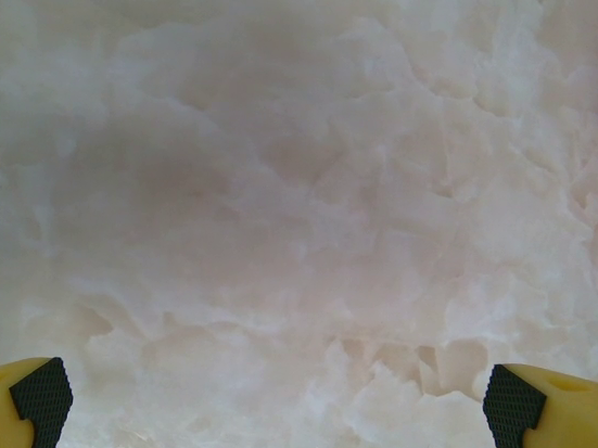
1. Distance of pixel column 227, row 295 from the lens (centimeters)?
About 14.8 centimeters
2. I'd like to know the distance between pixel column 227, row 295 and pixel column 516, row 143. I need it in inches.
About 5.9 inches
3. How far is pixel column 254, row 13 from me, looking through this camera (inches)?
About 5.9 inches
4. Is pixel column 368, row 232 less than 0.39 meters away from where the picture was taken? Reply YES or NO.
YES
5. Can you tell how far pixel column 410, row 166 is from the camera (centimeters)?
About 17.9 centimeters
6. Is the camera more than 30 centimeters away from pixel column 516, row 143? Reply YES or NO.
NO
